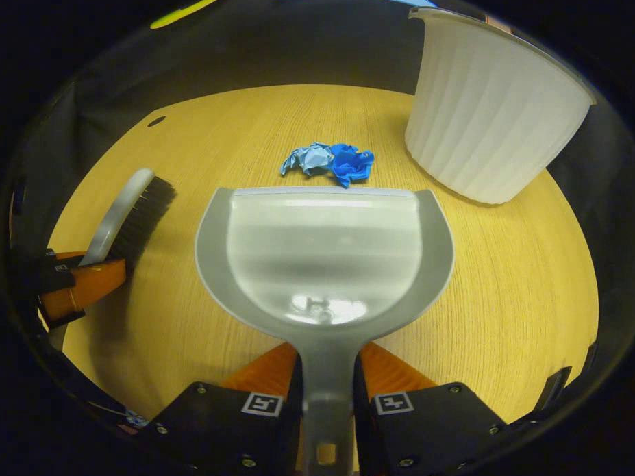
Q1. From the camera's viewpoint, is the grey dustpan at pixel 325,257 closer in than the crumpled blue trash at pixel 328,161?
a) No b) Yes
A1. b)

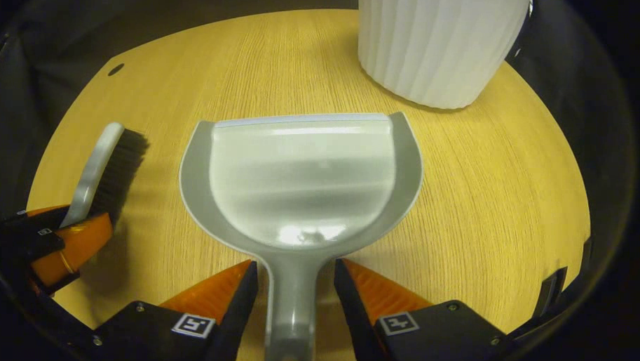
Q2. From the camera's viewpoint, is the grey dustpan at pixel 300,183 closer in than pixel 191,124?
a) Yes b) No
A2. a)

